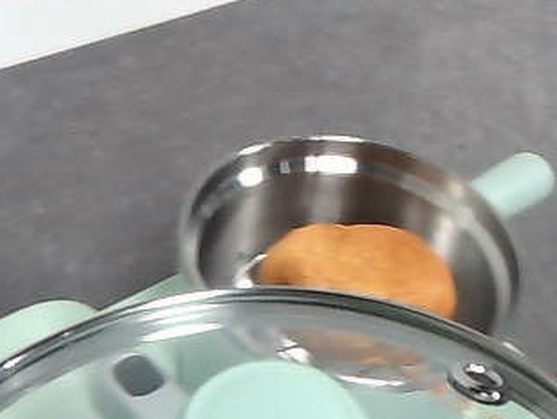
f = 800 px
(1) What's the z-distance of the spot at (414, 188) from the camera? I need it in m. Just the number.
Solution: 0.406
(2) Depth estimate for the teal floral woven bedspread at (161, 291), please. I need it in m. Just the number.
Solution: no teal floral woven bedspread in this image
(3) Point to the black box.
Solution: not in this picture
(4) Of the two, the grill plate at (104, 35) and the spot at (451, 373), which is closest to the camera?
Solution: no grill plate in view
(5) Can you see a potato?
Solution: yes
(6) From this vantage point, how far off is the spot at (543, 248)? I need it in m. Just the number.
Solution: 0.596
